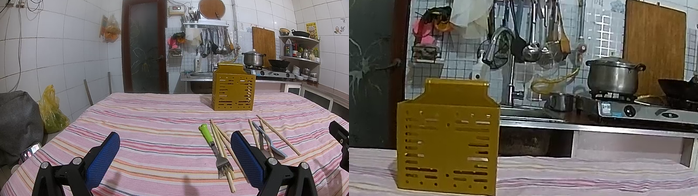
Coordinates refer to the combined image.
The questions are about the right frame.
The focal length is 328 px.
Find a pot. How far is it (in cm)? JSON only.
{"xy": [614, 77], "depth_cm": 141.0}
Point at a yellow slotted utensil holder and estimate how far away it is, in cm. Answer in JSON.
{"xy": [447, 143], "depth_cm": 45.9}
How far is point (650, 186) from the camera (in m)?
0.530
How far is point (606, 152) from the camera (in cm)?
133.5
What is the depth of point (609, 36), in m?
1.765
